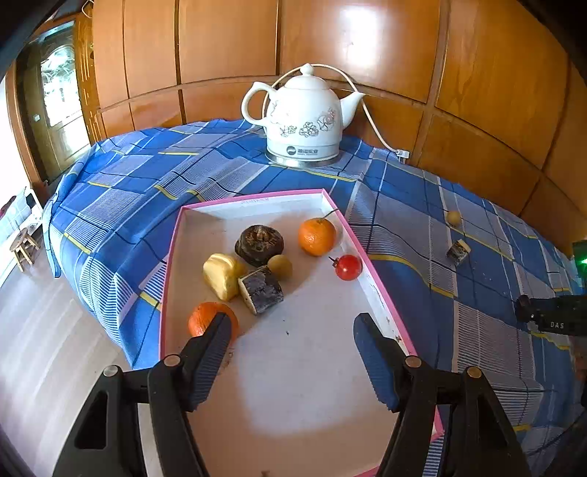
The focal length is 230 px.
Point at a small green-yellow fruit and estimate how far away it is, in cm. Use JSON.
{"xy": [279, 266], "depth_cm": 21.0}
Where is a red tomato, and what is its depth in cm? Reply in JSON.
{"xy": [348, 267], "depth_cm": 21.1}
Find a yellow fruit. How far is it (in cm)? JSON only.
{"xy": [223, 275], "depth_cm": 18.8}
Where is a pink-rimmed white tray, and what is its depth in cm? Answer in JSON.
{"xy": [370, 290], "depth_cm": 20.2}
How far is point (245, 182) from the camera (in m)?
0.35
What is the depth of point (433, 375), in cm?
6.3
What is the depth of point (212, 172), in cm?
35.9
